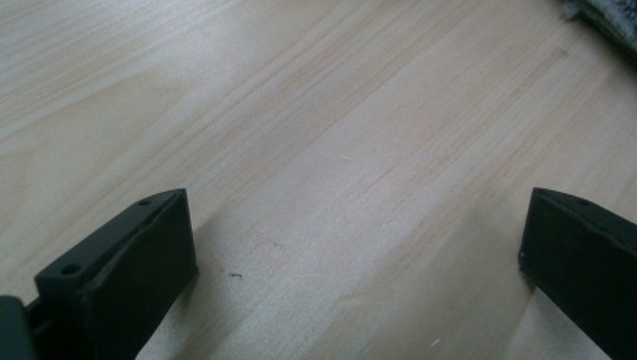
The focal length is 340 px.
Are the camera and pixel (313, 47) separated by more than 57 mm? True or false? True
How distant is pixel (471, 300) from pixel (552, 122)? Answer in a sentence. It's about 74 mm.
Compare the depth of pixel (114, 112) and pixel (471, 300); which is closer to the camera? Answer in a sentence. The closer one is pixel (471, 300).
From where this photo was taken, how far away is pixel (415, 237)? Answer in a sentence. That's 102 mm.
